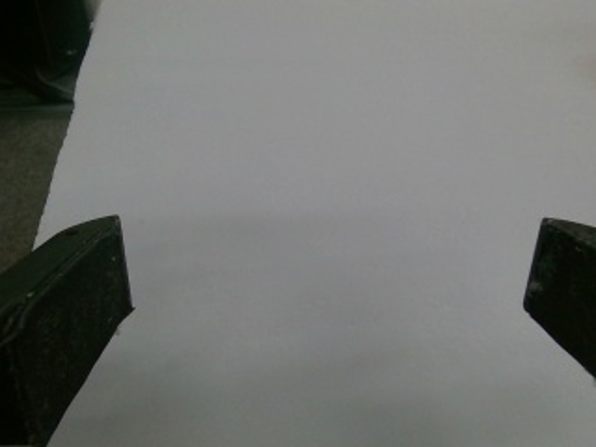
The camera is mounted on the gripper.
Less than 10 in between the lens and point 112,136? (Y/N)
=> Y
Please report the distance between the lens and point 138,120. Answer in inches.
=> 8.1 in
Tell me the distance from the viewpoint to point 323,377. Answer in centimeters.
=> 13.3 cm
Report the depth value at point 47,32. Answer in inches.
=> 43.3 in
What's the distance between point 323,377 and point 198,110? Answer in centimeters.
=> 15.1 cm
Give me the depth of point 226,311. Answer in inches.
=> 5.7 in
